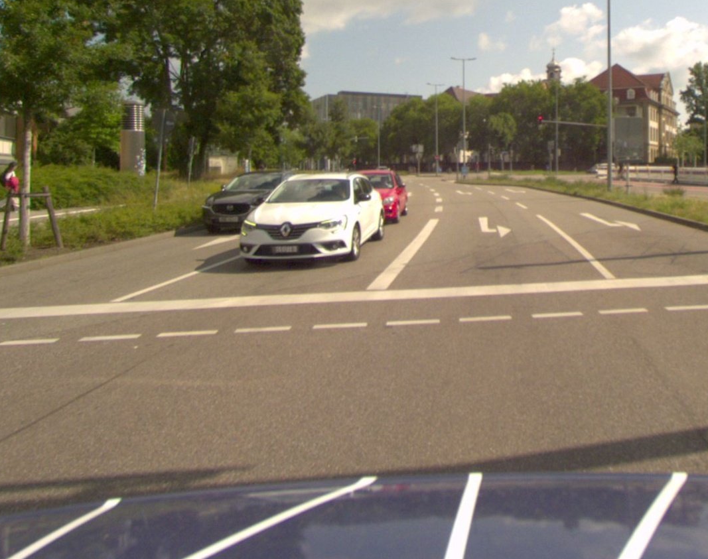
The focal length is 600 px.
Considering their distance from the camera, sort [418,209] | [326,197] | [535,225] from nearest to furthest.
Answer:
[326,197]
[535,225]
[418,209]

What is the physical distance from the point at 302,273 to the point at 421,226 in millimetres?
7085

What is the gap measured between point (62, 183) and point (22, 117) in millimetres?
12709

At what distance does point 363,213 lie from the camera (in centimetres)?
1107

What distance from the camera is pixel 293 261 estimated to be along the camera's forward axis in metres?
9.57

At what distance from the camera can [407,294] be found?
7.96 m

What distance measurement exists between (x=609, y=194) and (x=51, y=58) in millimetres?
19459

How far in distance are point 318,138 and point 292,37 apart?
10.3 m

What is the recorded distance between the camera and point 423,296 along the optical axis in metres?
7.74

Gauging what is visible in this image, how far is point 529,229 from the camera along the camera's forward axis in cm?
1432

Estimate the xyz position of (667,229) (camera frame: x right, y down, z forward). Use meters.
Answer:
(7.33, -1.08, 12.98)

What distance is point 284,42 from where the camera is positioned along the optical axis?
3948 centimetres

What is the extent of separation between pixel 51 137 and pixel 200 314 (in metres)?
42.3

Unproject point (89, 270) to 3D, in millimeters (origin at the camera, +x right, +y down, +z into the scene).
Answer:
(-4380, -256, 11776)

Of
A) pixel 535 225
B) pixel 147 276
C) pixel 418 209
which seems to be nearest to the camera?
pixel 147 276

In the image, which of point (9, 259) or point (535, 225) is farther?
point (535, 225)

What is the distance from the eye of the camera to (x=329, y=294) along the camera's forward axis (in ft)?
27.4

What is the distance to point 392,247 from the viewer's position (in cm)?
1252

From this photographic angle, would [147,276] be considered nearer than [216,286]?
No

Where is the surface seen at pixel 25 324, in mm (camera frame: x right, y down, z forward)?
(-3551, 411, 7917)

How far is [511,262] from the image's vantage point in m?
9.91

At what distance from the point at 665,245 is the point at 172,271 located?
8.88 meters
